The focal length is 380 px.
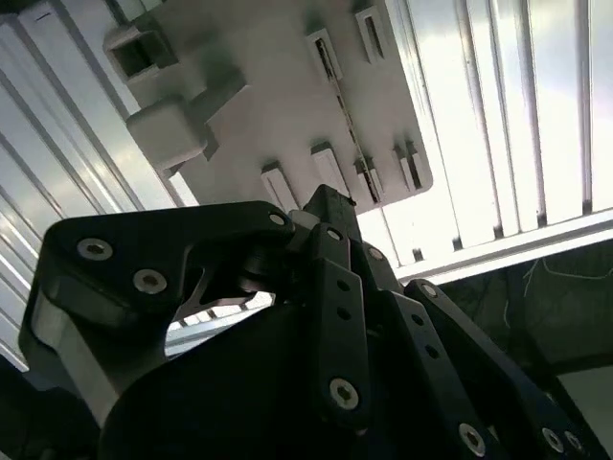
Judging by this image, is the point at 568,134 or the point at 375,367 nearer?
the point at 375,367

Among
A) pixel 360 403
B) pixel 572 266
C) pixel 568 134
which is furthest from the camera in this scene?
pixel 572 266

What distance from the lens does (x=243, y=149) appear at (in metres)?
0.33

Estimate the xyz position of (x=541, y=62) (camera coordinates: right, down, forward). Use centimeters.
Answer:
(18.1, -12.6, 28.8)

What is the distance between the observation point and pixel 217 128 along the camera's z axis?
316mm

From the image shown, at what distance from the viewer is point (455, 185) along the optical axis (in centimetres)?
34.4

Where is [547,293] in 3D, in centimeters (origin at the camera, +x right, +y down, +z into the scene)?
(90.5, 24.9, 140.4)

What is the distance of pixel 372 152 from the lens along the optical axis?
323 millimetres

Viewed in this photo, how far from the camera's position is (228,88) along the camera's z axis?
25.6 centimetres

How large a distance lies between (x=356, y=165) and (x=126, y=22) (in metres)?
0.21

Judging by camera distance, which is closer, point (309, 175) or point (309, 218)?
point (309, 218)

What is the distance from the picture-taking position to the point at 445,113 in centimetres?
31.1

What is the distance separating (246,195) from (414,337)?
0.28m

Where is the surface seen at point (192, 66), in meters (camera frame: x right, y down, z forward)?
(-0.087, -0.124, 0.293)

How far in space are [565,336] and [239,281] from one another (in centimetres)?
181.4

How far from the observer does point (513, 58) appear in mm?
288

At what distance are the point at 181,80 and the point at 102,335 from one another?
10.66 inches

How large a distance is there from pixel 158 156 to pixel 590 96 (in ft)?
1.07

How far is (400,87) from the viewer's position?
29.6 centimetres

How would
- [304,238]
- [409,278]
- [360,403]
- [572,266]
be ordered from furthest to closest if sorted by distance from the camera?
1. [572,266]
2. [409,278]
3. [304,238]
4. [360,403]

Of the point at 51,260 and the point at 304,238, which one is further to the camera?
the point at 304,238

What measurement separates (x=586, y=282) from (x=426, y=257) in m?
1.35

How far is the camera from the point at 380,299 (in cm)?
10.5
